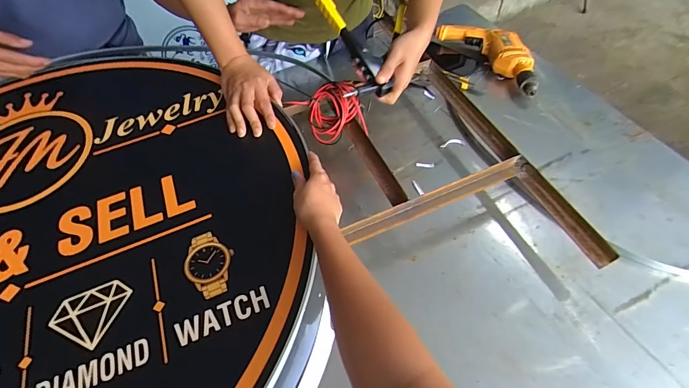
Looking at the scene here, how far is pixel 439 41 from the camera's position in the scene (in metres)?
1.05

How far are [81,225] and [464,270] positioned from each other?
630 millimetres

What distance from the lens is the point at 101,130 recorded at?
0.69 meters

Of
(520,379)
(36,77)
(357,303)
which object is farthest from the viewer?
(36,77)

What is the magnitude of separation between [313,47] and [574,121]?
2.260ft

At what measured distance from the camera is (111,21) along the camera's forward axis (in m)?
0.89

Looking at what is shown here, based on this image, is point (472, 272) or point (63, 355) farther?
point (472, 272)

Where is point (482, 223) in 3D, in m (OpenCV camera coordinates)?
(0.263, 0.057, 0.701)

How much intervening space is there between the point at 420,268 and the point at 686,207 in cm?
54.6

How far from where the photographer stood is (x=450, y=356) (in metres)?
0.58

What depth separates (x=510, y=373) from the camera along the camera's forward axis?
0.55 meters

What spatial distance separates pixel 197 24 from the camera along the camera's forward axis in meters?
0.68

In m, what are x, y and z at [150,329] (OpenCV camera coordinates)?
(-0.245, 0.171, 0.464)

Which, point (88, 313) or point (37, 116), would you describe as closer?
point (88, 313)

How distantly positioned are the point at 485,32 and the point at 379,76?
1.714 ft

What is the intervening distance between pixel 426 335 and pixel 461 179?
277mm

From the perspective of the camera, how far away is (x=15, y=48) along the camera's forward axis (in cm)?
67.8

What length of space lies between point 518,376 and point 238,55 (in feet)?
2.38

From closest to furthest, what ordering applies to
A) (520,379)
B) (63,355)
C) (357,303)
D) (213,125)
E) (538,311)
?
(357,303)
(63,355)
(520,379)
(538,311)
(213,125)

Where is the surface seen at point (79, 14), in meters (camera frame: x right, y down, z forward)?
(-0.587, -0.396, 0.812)

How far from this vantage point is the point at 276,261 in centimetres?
50.6

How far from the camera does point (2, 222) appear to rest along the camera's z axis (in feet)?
1.90

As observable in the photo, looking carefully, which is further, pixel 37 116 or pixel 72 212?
pixel 37 116
